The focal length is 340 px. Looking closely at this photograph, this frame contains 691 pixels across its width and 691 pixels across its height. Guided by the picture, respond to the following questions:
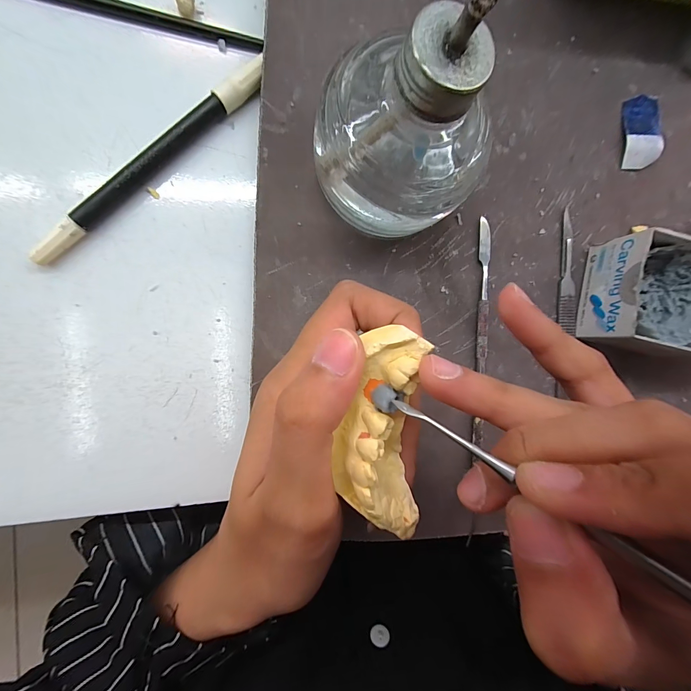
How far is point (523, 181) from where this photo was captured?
189mm

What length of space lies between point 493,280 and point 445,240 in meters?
0.035

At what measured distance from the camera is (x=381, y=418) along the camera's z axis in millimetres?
99

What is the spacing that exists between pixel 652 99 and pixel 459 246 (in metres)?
0.147

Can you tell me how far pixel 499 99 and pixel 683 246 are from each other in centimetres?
12.3

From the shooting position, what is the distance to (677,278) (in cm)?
18.4

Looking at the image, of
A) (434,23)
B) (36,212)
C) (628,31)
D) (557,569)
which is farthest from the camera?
(628,31)

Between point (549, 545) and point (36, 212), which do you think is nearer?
point (549, 545)

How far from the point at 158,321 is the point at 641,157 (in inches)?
11.00

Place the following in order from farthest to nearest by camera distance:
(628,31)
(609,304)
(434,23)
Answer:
1. (628,31)
2. (609,304)
3. (434,23)

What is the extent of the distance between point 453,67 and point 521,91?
12.1cm

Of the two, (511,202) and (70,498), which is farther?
(511,202)

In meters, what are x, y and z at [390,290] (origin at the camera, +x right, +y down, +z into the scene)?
(0.024, -0.029, 0.178)

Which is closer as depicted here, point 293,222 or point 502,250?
point 293,222

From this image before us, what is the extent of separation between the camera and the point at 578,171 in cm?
19.4

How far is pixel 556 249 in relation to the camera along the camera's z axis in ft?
0.634

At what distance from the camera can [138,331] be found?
0.159 metres

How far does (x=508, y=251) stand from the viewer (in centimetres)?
18.8

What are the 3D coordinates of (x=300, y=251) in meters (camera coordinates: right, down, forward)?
(-0.023, -0.047, 0.168)

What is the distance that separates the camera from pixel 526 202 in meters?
0.189

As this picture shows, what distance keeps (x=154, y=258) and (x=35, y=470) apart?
111mm

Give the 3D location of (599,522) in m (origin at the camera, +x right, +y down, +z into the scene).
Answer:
(0.051, 0.035, 0.067)

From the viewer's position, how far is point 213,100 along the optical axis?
154mm
